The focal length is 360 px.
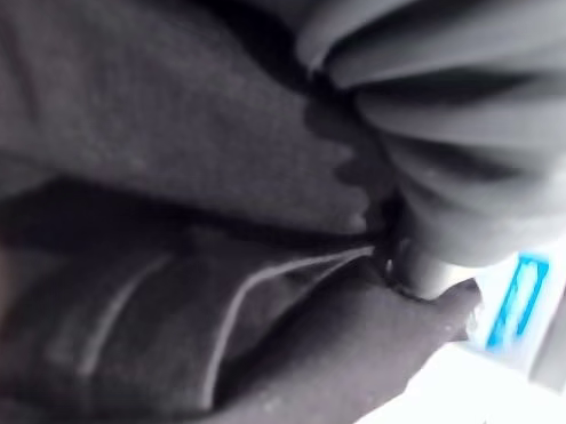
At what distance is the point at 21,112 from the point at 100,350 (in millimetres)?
53

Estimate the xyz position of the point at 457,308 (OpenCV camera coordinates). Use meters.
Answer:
(0.054, 0.030, 0.106)

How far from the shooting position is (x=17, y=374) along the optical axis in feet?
0.21

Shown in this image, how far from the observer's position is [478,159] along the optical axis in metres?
0.07

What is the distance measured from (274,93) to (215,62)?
0.048ft

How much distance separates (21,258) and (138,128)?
0.130 ft

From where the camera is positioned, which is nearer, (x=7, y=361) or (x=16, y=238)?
(x=7, y=361)

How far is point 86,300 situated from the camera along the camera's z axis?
0.08 m

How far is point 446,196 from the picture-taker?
0.265ft

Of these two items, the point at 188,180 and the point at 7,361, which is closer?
the point at 7,361

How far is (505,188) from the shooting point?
0.07 m

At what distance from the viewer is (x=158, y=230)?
0.10 m

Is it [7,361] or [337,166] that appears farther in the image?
[337,166]

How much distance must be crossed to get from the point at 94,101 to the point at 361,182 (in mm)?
70

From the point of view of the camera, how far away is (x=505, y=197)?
0.07 metres

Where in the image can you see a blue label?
[512,297]

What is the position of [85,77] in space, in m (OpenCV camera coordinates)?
(-0.042, -0.028, 0.082)

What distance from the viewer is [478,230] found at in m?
0.08
